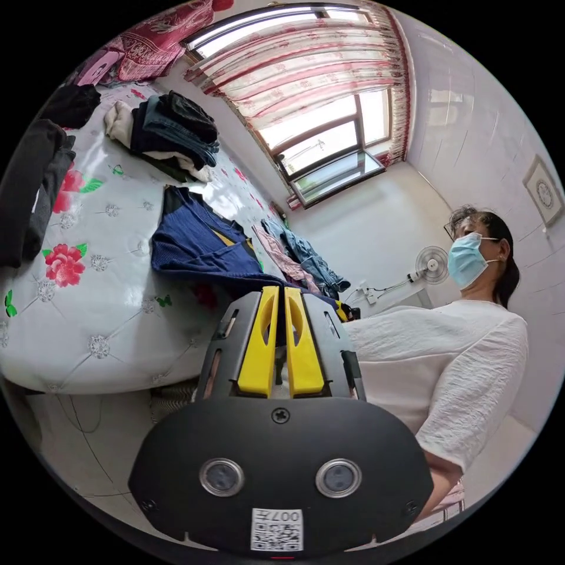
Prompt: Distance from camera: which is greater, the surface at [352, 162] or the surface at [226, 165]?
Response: surface at [352, 162]

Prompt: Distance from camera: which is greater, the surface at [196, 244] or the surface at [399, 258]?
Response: surface at [399, 258]

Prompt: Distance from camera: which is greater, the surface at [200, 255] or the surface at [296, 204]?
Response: surface at [296, 204]

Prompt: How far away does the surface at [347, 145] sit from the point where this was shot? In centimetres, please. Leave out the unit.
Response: 224

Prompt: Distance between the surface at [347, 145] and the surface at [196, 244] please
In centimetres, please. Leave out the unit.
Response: 335

